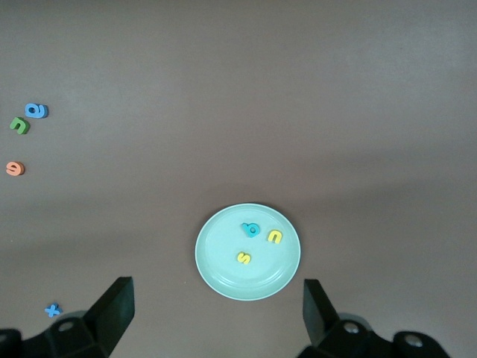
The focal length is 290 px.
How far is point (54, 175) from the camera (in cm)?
53.1
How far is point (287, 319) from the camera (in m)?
0.600
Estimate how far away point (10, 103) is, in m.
0.503
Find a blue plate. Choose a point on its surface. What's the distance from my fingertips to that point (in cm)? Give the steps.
Where the fingertips would meet: pixel (221, 285), depth: about 16.4 cm
Blue plate: pixel (247, 246), depth: about 56.0 cm
Forward = object depth - fingertip depth = 56.0 - 16.4 = 39.6 cm
Right of the fingertips: about 2.5 cm
Down from the fingertips: about 6.9 cm
Total distance = sqrt(forward^2 + right^2 + down^2) = sqrt(39.6^2 + 2.5^2 + 6.9^2) = 40.3 cm
